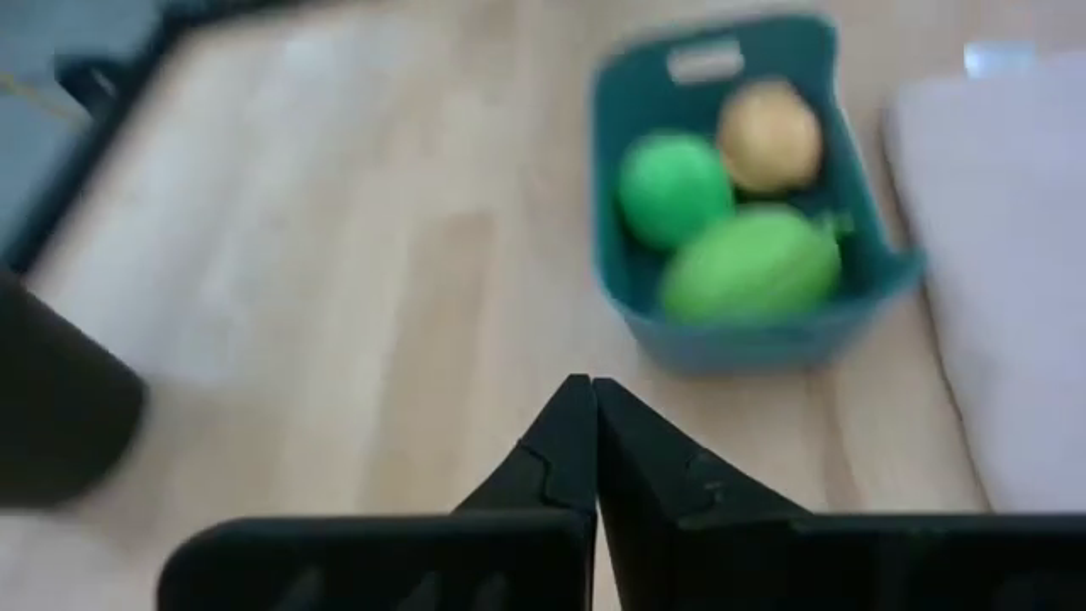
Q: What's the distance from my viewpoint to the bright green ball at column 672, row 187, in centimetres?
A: approximately 20.2 centimetres
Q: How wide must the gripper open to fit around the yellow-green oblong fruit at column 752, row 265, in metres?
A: approximately 0.059 metres
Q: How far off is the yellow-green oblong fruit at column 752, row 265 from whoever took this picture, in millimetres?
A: approximately 185 millimetres
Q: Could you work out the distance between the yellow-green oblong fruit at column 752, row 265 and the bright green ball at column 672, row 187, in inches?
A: approximately 1.6 inches
